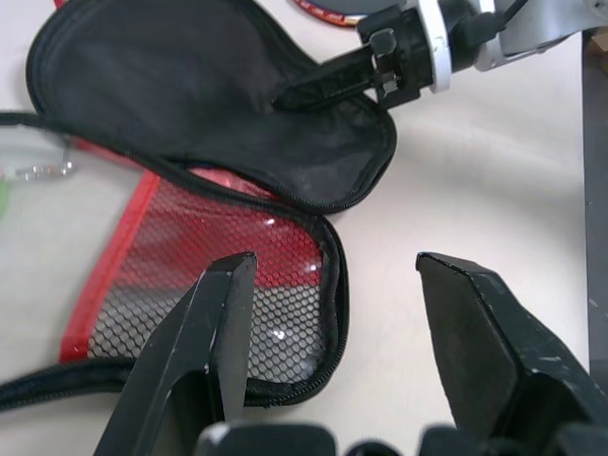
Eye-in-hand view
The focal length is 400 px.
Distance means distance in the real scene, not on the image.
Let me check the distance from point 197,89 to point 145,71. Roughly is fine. 0.04 meters
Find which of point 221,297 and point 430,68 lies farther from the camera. point 430,68
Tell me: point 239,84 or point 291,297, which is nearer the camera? point 291,297
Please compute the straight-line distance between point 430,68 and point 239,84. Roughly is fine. 0.14 meters
